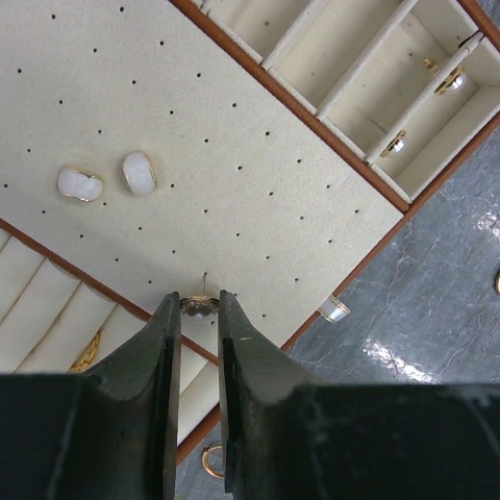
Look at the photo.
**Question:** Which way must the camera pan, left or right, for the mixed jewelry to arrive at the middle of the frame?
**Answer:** left

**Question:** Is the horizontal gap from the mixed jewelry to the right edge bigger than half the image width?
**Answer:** yes

